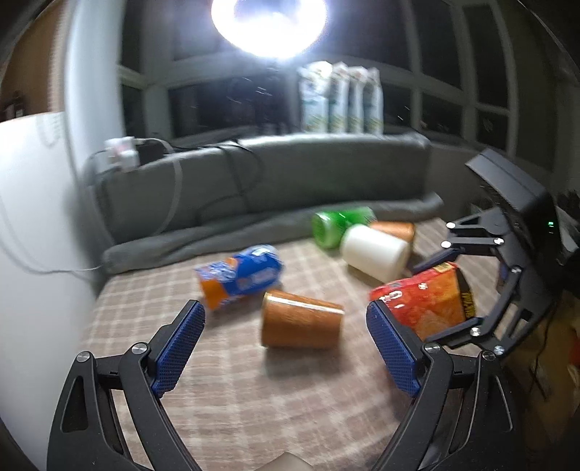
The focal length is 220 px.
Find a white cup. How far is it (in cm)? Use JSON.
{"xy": [377, 252], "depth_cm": 31.2}
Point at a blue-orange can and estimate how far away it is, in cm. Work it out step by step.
Position in the image: (239, 275)
Endpoints: (233, 255), (248, 295)
Apparent size = √((248 − 233)² + (295 − 255)²) = 43 px
True size ≈ 6.2 cm
Depth = focal length × true size / apparent size = 220 × 6.2 / 43 = 31.7 cm
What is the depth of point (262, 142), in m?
0.411
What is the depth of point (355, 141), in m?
0.443
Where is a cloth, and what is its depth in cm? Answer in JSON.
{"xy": [254, 391], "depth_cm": 20.2}
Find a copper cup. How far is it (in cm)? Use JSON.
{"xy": [301, 319], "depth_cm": 22.3}
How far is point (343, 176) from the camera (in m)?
0.475
